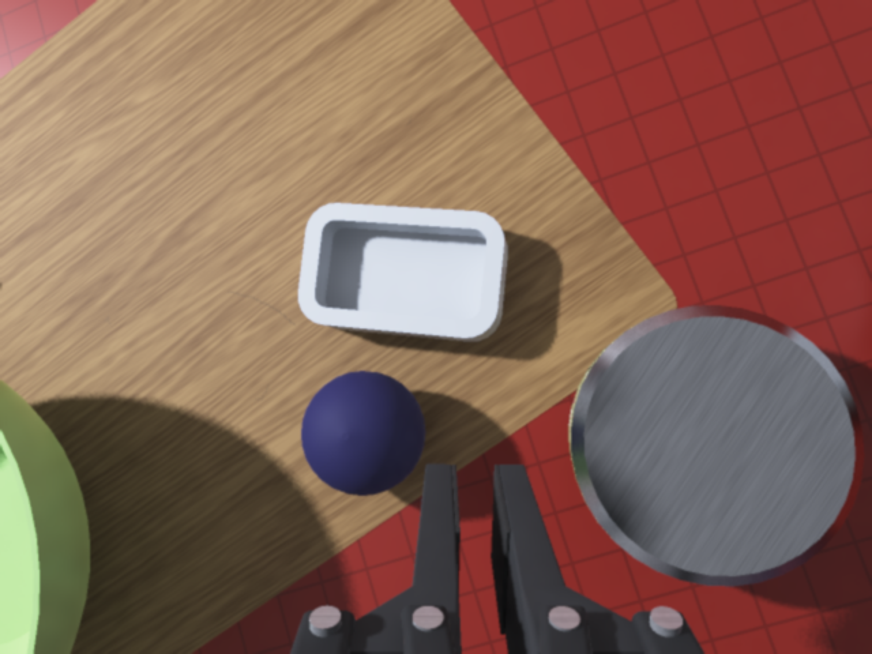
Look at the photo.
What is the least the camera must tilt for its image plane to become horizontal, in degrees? Approx. 11 degrees
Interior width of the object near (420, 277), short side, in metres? Approx. 0.032 m
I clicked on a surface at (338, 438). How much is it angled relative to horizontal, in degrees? Approx. 7 degrees
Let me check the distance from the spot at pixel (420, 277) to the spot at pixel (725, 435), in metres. Approx. 0.117 m
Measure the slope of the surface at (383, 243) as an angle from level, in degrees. Approx. 0 degrees
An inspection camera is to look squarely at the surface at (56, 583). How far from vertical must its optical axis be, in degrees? Approx. 83 degrees
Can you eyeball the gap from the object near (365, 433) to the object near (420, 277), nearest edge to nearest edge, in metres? Approx. 0.015 m
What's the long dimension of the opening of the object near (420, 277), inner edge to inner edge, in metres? Approx. 0.061 m
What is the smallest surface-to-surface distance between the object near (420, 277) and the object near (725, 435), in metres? Approx. 0.036 m
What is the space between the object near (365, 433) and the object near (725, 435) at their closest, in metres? Approx. 0.049 m
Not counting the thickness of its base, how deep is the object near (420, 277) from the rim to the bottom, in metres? Approx. 0.013 m
